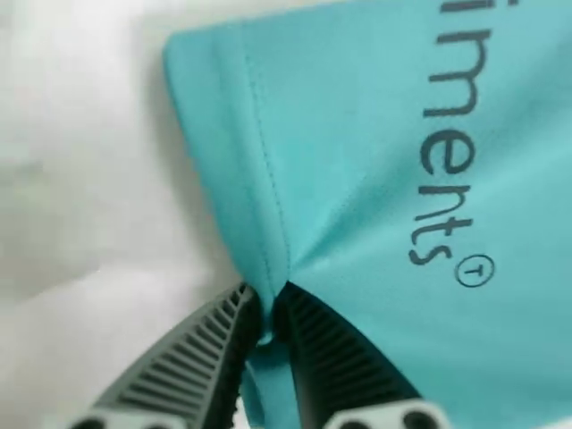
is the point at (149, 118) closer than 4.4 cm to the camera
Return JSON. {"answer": false}
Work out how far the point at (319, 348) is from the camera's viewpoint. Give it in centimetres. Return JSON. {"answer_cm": 9.9}
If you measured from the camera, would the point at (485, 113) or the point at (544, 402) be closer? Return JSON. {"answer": "point at (485, 113)"}
